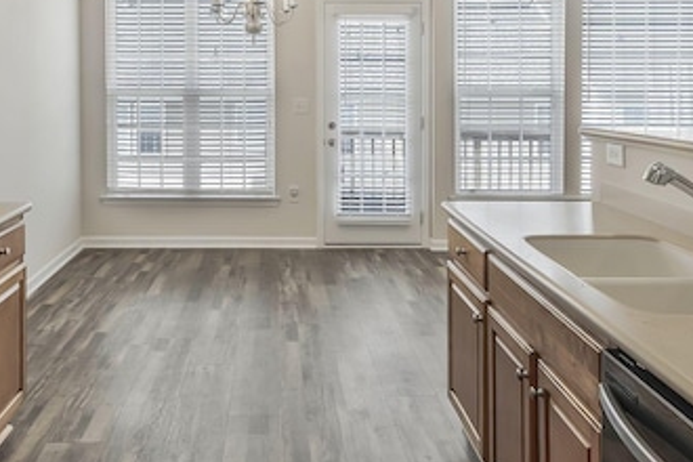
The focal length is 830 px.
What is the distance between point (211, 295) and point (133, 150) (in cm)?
200

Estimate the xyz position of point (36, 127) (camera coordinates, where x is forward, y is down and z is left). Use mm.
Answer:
(5387, -698, 2087)

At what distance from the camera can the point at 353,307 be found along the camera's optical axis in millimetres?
5145

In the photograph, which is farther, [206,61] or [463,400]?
[206,61]

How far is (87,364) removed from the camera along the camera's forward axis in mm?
3910

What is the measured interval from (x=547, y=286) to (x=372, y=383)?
77.7 inches

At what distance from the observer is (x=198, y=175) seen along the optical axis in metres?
6.84

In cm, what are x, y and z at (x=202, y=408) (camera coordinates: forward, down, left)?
(344, 73, 60)

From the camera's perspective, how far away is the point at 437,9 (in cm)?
683

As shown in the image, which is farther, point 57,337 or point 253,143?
point 253,143

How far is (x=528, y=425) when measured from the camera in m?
2.22

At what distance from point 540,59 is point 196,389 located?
4489 mm

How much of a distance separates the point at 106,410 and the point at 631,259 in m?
2.07

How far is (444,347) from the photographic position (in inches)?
172

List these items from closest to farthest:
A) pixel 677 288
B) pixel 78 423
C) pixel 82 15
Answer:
pixel 677 288, pixel 78 423, pixel 82 15

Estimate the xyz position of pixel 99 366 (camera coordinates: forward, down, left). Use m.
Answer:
(3.89, 0.65, 1.17)

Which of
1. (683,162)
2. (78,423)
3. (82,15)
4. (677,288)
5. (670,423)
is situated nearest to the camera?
(670,423)

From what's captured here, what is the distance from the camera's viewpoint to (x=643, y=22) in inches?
276

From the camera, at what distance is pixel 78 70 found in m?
6.57

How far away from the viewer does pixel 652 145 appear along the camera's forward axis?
292cm

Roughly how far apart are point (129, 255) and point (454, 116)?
2869 mm

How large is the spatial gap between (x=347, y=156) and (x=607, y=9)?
2378 mm
